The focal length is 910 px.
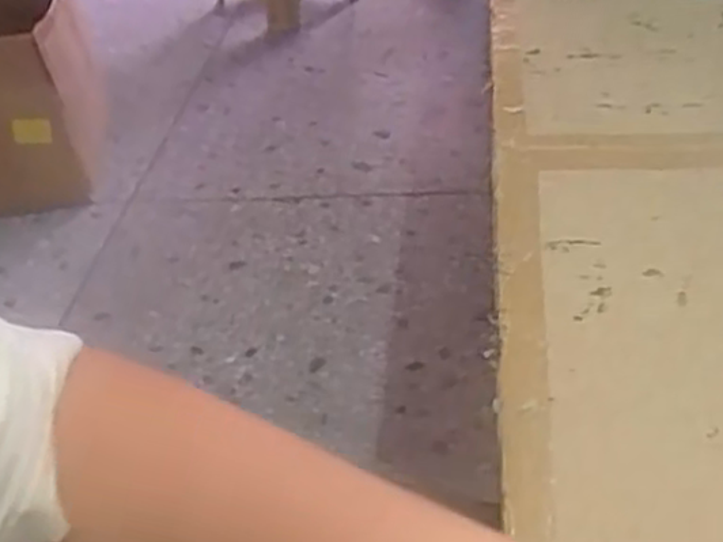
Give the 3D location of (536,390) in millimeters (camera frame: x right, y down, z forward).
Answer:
(76, 52, 392)

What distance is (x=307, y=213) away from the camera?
1.75m

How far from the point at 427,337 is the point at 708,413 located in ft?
3.82

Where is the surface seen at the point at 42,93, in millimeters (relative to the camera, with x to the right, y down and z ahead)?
(-594, -334, 1753)

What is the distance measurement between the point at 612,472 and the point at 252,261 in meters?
1.39

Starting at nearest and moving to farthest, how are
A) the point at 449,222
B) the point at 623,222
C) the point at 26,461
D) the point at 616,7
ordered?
the point at 26,461 → the point at 623,222 → the point at 616,7 → the point at 449,222

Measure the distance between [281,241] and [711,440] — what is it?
1393mm

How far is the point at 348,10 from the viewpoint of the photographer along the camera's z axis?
2394 mm

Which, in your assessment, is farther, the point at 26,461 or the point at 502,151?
the point at 502,151

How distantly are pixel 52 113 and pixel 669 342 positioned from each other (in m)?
1.57

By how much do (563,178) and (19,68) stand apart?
1.47 metres

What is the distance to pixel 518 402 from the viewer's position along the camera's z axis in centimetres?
38.8

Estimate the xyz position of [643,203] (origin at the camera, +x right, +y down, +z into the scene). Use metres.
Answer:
(0.156, -0.038, 0.494)

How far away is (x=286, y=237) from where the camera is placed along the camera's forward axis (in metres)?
1.73

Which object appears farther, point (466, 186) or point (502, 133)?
point (466, 186)

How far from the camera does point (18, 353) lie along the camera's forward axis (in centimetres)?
27.9

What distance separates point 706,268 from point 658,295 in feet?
0.10

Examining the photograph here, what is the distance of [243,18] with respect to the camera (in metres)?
2.51

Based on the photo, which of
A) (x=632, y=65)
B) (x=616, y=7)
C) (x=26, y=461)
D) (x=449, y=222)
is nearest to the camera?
(x=26, y=461)

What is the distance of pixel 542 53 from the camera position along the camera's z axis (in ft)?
2.12

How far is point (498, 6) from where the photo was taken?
0.74m

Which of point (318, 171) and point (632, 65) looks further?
point (318, 171)

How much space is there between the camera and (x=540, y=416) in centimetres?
38.2
